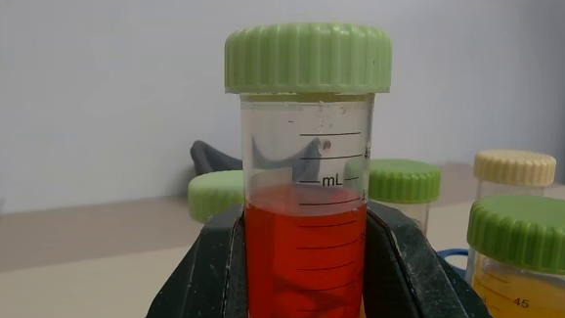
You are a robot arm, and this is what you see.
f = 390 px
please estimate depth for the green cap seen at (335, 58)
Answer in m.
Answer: 0.070 m
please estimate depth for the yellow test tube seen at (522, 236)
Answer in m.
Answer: 0.101 m
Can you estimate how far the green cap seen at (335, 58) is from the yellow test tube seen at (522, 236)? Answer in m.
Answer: 0.073 m
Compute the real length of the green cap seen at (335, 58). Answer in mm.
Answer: 33 mm
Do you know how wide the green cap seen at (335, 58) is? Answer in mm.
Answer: 12 mm
